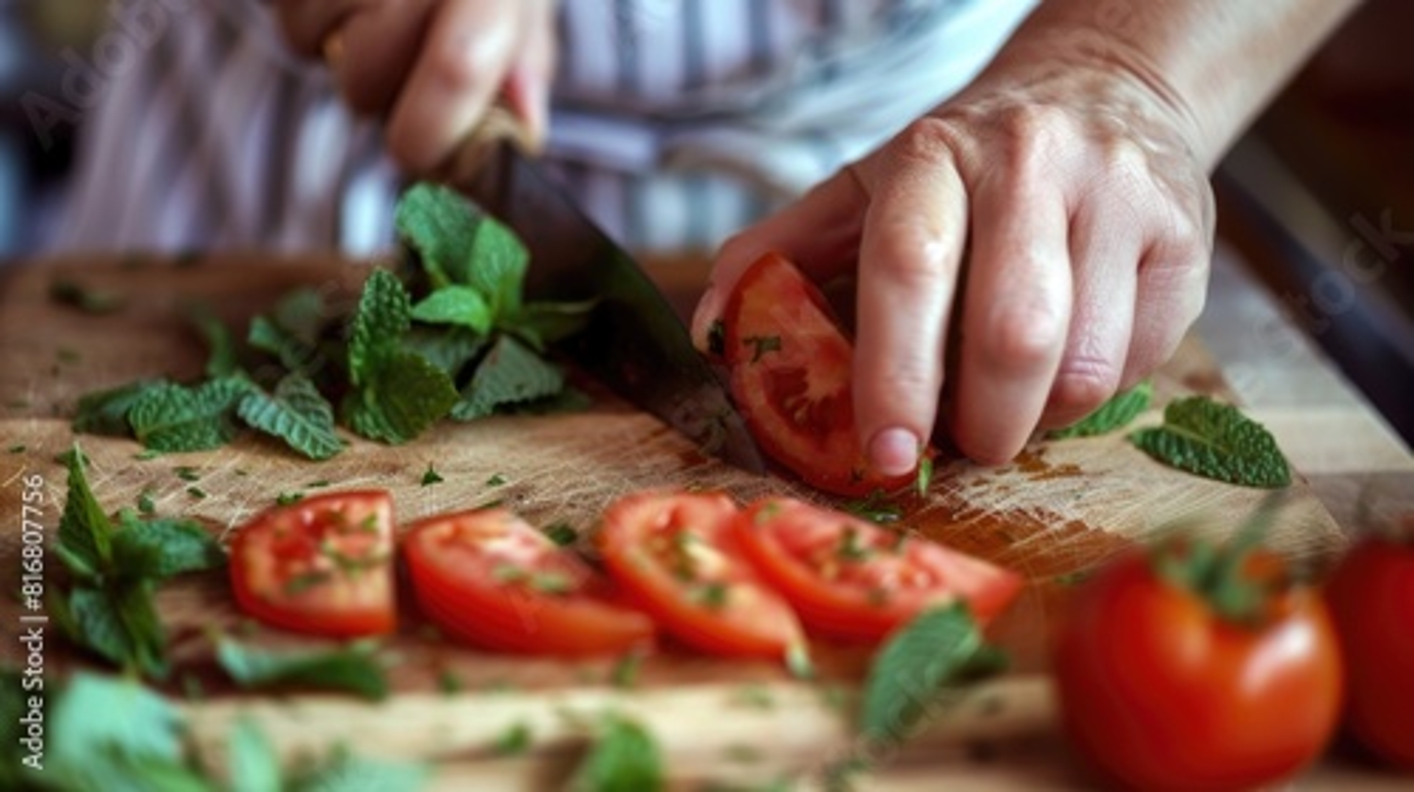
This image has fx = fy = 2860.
Need depth of the kitchen knife at (606, 278) from the camera. Give it in mm. A rough figure will do.
about 783 mm

Need the closer of the bunch of mint at (369, 349) and the sliced tomato row at (617, 606) to the camera.
the sliced tomato row

how long the sliced tomato row at (617, 606) in real life
Give it in mm. A rough figure will do.
about 176 mm

